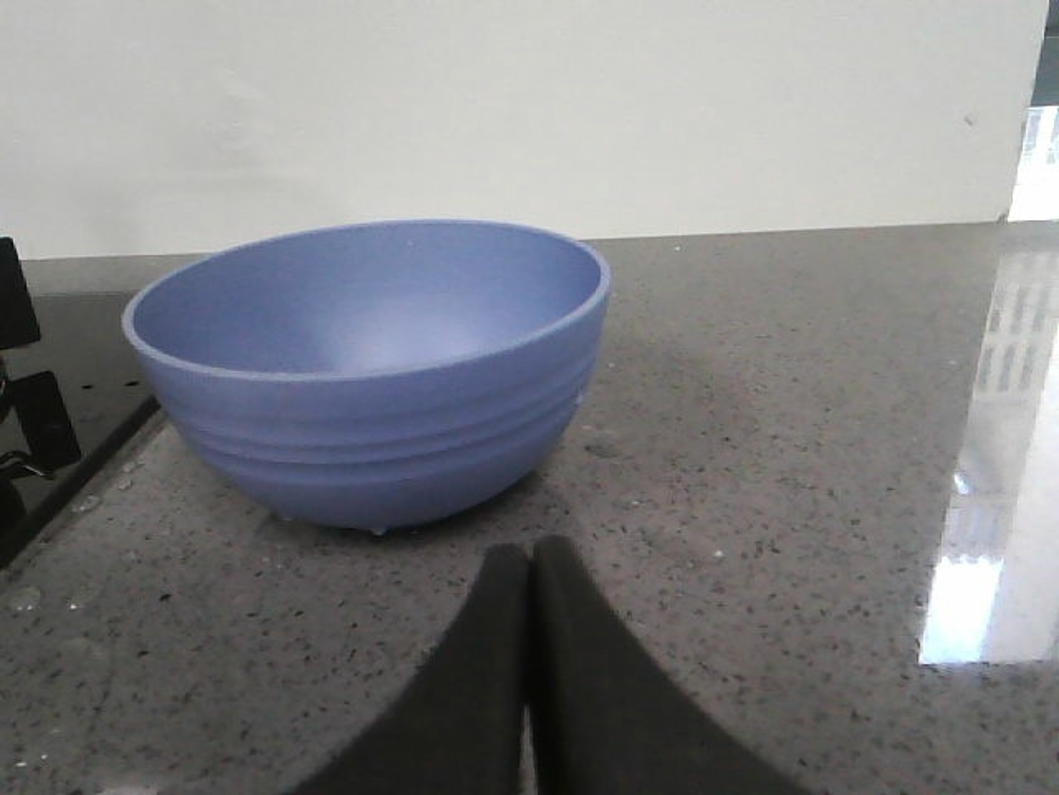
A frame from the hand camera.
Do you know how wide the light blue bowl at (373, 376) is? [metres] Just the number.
0.120

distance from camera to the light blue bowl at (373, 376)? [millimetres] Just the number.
191

